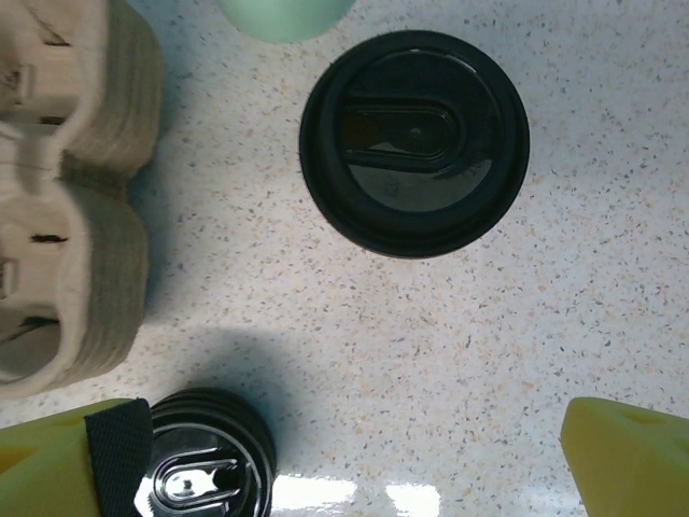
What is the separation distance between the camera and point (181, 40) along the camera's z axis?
283mm

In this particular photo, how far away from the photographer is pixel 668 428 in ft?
0.238

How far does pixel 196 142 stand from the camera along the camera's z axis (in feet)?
0.917

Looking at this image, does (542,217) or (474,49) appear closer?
(474,49)

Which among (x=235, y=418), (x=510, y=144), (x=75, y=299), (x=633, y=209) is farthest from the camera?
(x=633, y=209)

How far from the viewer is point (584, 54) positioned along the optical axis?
0.271 metres

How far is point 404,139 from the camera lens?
0.151 metres

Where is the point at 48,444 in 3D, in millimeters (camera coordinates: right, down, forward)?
(-50, 30, 70)

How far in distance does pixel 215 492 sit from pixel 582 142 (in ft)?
0.996

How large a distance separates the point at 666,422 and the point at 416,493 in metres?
0.221

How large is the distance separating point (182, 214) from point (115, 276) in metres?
0.085

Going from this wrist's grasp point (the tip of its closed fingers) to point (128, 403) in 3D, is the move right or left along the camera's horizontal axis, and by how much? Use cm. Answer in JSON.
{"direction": "left", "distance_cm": 4.7}

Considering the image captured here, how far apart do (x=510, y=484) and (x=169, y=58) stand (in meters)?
0.355

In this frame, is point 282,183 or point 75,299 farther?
point 282,183

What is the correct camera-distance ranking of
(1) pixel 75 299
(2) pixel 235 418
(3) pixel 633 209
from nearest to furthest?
1. (1) pixel 75 299
2. (2) pixel 235 418
3. (3) pixel 633 209

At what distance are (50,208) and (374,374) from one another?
0.650 ft

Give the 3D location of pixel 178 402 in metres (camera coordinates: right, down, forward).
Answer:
(-0.091, 0.075, 0.227)

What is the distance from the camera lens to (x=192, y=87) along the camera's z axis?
281 mm

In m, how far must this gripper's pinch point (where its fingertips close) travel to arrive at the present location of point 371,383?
0.179

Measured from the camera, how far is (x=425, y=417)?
26.4cm

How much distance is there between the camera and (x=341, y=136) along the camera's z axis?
151 millimetres

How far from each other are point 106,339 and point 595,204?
0.291m

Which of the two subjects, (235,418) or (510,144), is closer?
(510,144)

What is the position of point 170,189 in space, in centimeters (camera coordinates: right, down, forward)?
(-11.7, -4.9, 27.9)

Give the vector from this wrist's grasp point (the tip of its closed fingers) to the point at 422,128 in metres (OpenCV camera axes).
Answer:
(0.026, -0.083, 0.058)

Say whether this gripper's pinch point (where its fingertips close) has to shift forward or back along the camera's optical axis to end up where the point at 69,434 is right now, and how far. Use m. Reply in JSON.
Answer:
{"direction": "back", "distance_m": 0.020}

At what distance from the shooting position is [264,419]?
0.269 m
